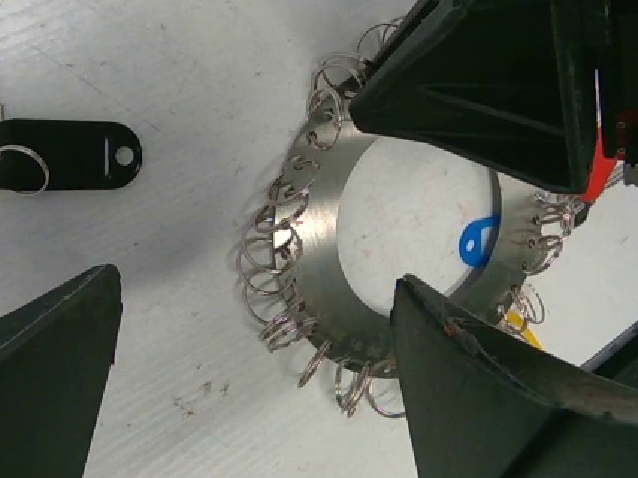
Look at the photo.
[request] Do I correct left or right to get aligned with the black-tagged key at (29, 156)?
[reply] left
[request] What is the depth value of the black-tagged key at (29, 156), in mm? Roughly is fine.
[reply] 176 mm
[request] The blue-tagged key at (474, 253), left of the hand or right of it?
[reply] right
[request] Would the gripper still be short of the blue-tagged key at (474, 253) after advancing 190 mm in the direction it points?
[reply] no
